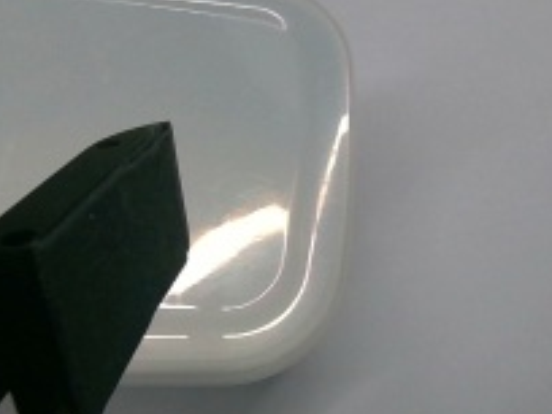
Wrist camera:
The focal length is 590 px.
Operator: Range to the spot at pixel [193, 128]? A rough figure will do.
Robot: Depth: 159 mm.
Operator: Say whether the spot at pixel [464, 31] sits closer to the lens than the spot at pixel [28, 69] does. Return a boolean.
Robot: false
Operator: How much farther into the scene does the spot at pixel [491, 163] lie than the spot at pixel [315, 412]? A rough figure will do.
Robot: Approximately 30 mm.
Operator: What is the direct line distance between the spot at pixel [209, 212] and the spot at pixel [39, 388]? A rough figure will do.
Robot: I get 80 mm.
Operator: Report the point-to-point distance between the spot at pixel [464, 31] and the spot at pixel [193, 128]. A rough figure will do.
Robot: 148 mm
